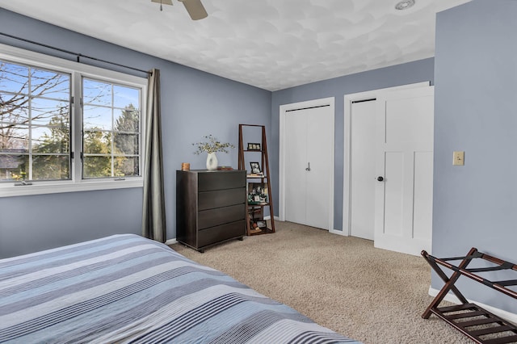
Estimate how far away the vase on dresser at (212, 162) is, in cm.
365.9
